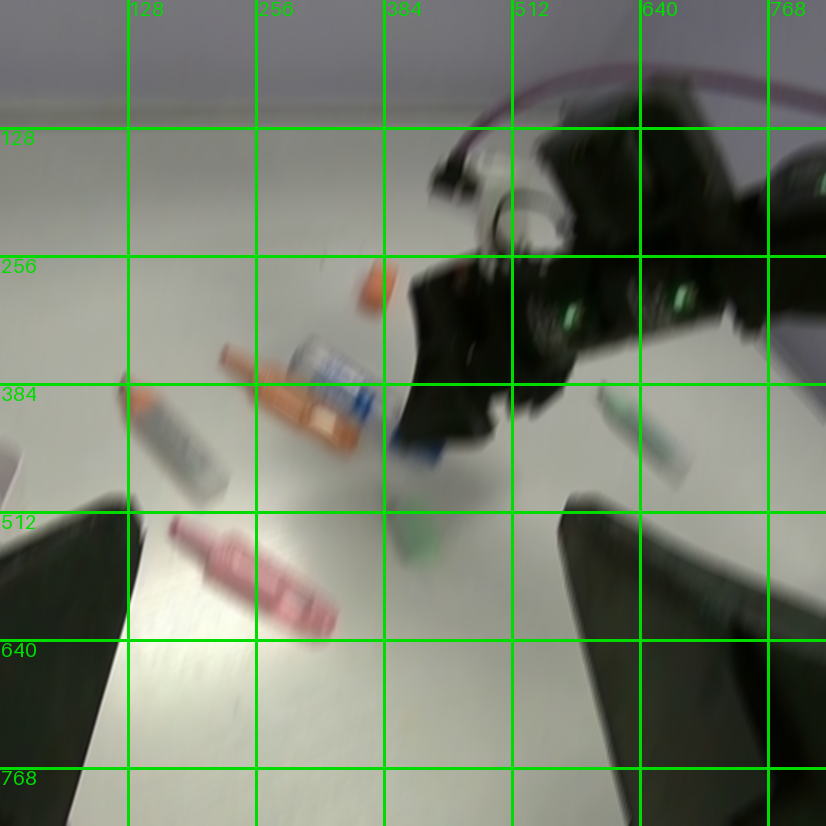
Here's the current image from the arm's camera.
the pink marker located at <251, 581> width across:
3.0 cm.
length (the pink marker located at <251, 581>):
11.6 cm.
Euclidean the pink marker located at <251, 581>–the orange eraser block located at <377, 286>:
28.6 cm.
